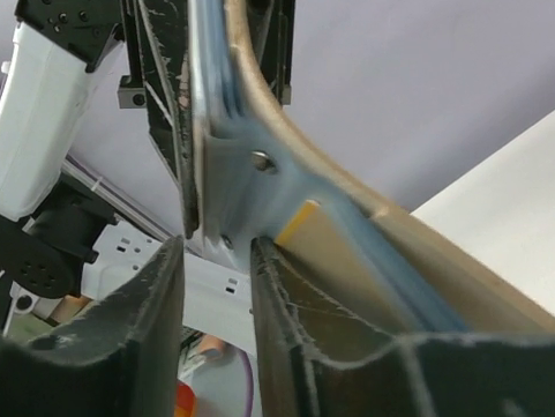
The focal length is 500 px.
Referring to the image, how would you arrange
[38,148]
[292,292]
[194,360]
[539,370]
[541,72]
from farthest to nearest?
1. [194,360]
2. [541,72]
3. [38,148]
4. [292,292]
5. [539,370]

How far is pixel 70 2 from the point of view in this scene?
267 mm

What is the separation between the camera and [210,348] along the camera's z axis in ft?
2.820

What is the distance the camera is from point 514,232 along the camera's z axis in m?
0.547

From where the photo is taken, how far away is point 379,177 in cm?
74.1

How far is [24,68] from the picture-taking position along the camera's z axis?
0.307 meters

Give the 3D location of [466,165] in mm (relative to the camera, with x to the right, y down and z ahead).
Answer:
(259, -60, 719)

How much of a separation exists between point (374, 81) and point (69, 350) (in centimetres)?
63.9

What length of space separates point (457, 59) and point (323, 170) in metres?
0.587

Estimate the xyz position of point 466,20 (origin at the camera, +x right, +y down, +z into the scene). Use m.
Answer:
(0.222, -0.224, 0.608)

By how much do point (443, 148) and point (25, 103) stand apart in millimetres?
552

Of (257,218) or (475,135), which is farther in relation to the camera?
(475,135)

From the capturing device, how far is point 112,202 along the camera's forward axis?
76.7 cm

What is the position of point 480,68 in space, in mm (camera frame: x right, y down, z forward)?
(250, -174, 641)

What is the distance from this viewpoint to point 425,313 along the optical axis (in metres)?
0.114

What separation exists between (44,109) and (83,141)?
0.428m

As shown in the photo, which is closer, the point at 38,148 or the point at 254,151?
the point at 254,151

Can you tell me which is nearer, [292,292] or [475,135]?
[292,292]

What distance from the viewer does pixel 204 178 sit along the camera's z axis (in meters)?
0.141

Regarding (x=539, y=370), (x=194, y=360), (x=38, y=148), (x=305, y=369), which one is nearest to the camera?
(x=539, y=370)

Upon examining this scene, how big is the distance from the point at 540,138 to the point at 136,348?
0.636m

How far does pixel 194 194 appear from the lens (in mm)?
149

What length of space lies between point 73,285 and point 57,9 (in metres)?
0.245
